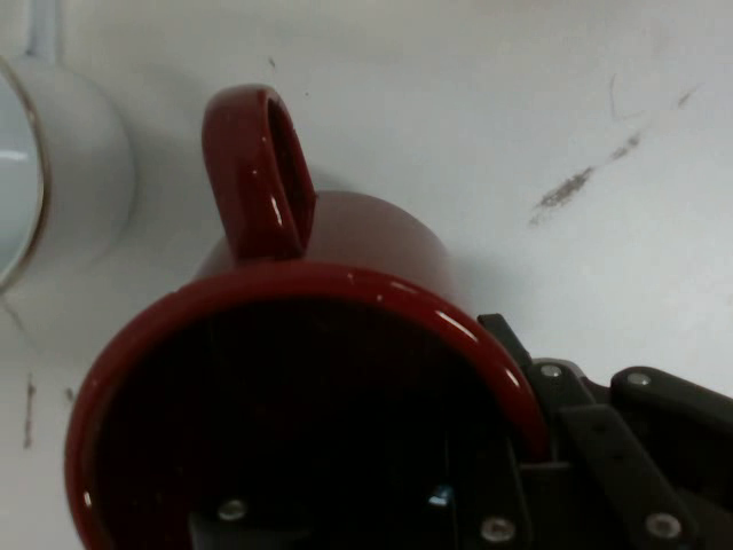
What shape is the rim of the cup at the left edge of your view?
Round
What's the camera depth reading for the spot at pixel (408, 33) (centimeters)?
24.6
Q: distance between the spot at pixel (415, 158) and the spot at pixel (657, 299) (centimeters)?
10.5
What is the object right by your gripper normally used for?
Holding drinks
Find which of the white mug @ (69, 172) and the spot at pixel (108, 179) lies farther from the camera.
spot at pixel (108, 179)
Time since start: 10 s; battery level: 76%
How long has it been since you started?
10 s
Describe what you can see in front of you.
A glossy dark red mug is close to the camera, with its handle pointing away and my black gripper at its rim. Part of a white cup with a thin brownish rim shows at the left edge. Both are on a white surface with some dark scuff marks.
